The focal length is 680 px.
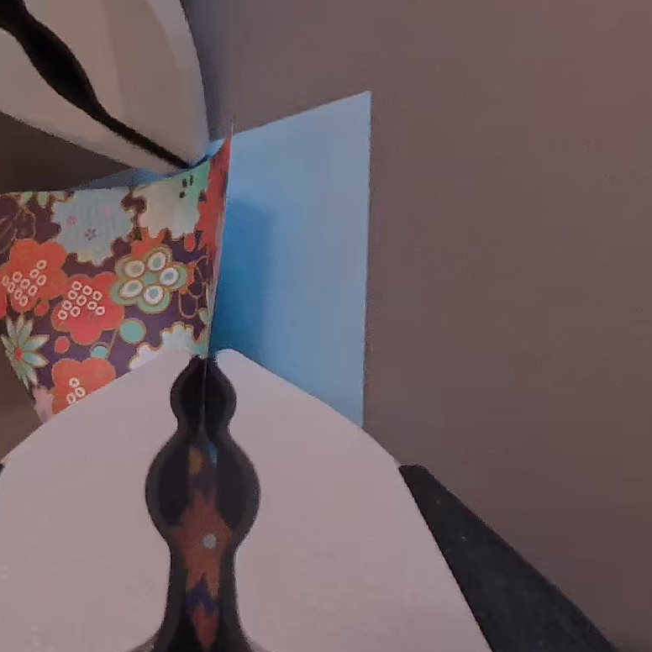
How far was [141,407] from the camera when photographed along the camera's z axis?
0.338ft

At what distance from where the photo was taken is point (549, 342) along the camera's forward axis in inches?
4.44

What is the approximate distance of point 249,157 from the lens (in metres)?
0.152

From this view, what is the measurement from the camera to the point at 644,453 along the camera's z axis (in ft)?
0.342

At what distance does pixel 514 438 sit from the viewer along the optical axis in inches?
4.53

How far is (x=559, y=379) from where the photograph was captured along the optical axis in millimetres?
112

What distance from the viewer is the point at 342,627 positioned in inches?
2.79

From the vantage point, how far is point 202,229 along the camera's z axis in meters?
0.143
